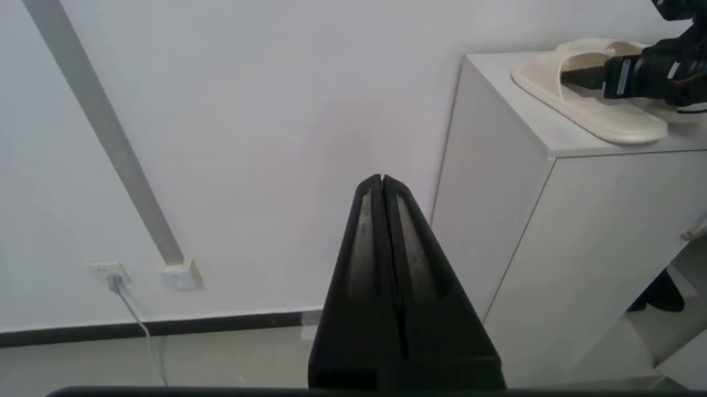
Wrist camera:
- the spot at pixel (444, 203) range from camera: 694 millimetres.
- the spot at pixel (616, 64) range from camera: 370 millimetres.
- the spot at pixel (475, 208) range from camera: 554 millimetres.
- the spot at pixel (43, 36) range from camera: 470 millimetres.
